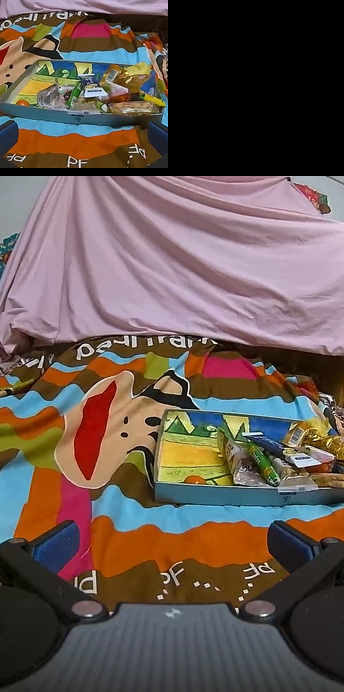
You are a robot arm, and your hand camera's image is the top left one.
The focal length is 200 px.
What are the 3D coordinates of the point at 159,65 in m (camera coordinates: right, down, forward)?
(0.230, -0.054, 0.574)

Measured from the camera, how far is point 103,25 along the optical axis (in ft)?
2.428

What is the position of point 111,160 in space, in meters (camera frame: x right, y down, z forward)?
(0.039, 0.112, 0.274)

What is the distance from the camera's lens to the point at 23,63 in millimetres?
614

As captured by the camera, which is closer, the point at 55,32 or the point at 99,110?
the point at 99,110

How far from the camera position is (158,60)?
1.947 ft

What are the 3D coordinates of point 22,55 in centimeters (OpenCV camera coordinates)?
(-20.1, -9.2, 62.6)

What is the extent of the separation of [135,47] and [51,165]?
0.525 m

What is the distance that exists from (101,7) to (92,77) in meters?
0.397

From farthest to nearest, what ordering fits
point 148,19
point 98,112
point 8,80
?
1. point 148,19
2. point 8,80
3. point 98,112

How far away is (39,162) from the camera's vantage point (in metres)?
0.274

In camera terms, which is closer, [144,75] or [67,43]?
[144,75]

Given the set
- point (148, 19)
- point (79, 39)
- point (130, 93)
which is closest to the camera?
point (130, 93)

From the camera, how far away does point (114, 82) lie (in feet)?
1.496

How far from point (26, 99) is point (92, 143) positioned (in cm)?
22.7

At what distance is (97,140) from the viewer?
340 mm

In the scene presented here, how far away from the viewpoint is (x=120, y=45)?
66.0 cm

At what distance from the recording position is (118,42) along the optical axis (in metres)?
0.666

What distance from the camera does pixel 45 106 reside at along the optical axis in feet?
1.295

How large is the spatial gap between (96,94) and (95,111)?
0.116 ft

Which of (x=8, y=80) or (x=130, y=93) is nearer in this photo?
(x=130, y=93)

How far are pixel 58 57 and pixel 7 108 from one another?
286mm

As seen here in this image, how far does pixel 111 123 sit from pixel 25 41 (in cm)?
44.3
